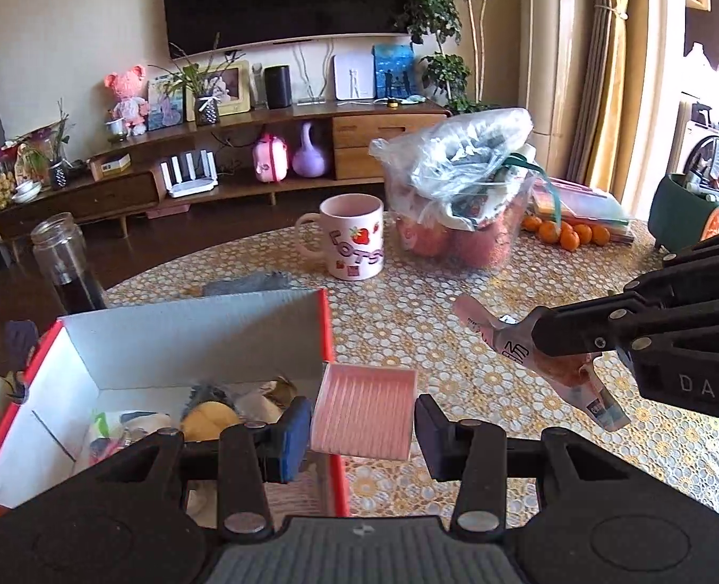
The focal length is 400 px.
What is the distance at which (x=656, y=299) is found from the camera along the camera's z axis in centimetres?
14.8

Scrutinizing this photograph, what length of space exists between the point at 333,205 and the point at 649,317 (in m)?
0.445

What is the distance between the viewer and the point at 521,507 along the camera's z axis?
0.862ft

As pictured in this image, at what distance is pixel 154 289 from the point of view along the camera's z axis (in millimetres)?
533

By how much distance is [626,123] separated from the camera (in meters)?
1.366

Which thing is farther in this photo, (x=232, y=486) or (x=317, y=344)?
(x=317, y=344)

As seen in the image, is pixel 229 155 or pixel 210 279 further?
pixel 229 155

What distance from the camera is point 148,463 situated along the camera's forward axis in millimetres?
74

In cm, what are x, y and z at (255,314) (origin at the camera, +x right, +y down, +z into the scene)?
(-9.0, 1.9, 33.7)

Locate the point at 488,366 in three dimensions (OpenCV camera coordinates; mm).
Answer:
(134, 76, 393)

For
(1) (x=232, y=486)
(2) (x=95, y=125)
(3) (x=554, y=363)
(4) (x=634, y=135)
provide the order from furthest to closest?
(2) (x=95, y=125) → (4) (x=634, y=135) → (3) (x=554, y=363) → (1) (x=232, y=486)

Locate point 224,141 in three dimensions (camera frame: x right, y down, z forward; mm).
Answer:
(-652, -734, 1755)

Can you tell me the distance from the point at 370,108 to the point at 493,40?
699 mm

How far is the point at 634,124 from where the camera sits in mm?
1332

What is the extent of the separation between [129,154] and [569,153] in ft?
6.886

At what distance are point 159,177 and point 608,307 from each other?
1910 mm

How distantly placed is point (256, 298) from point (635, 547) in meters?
0.317

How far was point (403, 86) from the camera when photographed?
177.6 cm

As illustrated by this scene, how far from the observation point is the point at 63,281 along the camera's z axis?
1.200 feet

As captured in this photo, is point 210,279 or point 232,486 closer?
point 232,486

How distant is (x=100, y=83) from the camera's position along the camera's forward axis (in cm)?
153.1

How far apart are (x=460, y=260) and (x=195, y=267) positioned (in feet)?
1.294

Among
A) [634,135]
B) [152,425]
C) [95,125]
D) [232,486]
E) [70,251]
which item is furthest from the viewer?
[95,125]
